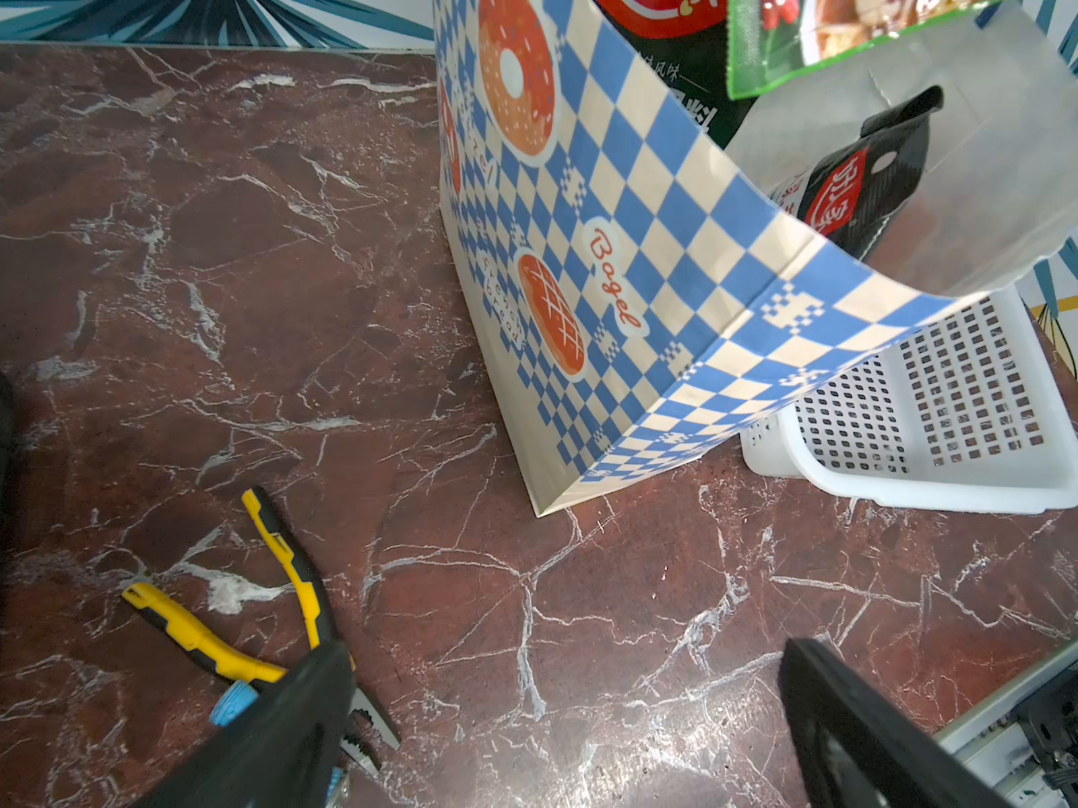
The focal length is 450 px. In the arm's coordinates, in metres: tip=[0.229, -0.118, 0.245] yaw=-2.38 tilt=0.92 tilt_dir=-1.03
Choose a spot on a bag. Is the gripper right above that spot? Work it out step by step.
Bag: pixel (667, 307)
Where the gripper would land: (470, 632)
Offset right in the picture: about 0.028 m
Offset up in the picture: about 0.082 m
Picture right, in the arm's axes = (cos(yaw), sin(yaw)) = (cos(-2.38), sin(-2.38)) = (-0.724, -0.690)
Picture up, in the arm's axes = (-sin(yaw), cos(yaw)) = (0.690, -0.724)
Move = offset right * picture right + offset up * picture up = 0.028 * (-0.724, -0.690) + 0.082 * (0.690, -0.724) = (0.036, -0.079) m
New position = tip + move = (0.229, -0.118) + (0.036, -0.079) = (0.265, -0.197) m
Distance to move = sqrt(0.036^2 + (-0.079)^2) = 0.087 m
Lined up (within 0.02 m)? 0.087 >= 0.02, so no
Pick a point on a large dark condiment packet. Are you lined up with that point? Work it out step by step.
Large dark condiment packet: pixel (846, 197)
Where the gripper would land: (470, 632)
Offset right in the picture: about 0.114 m
Offset up in the picture: about 0.147 m
Picture right, in the arm's axes = (cos(yaw), sin(yaw)) = (cos(-2.38), sin(-2.38)) = (-0.724, -0.690)
Picture up, in the arm's axes = (-sin(yaw), cos(yaw)) = (0.690, -0.724)
Move = offset right * picture right + offset up * picture up = 0.114 * (-0.724, -0.690) + 0.147 * (0.690, -0.724) = (0.019, -0.185) m
New position = tip + move = (0.229, -0.118) + (0.019, -0.185) = (0.248, -0.303) m
Distance to move = sqrt(0.019^2 + (-0.185)^2) = 0.186 m
Lined up (within 0.02 m)? 0.186 >= 0.02, so no
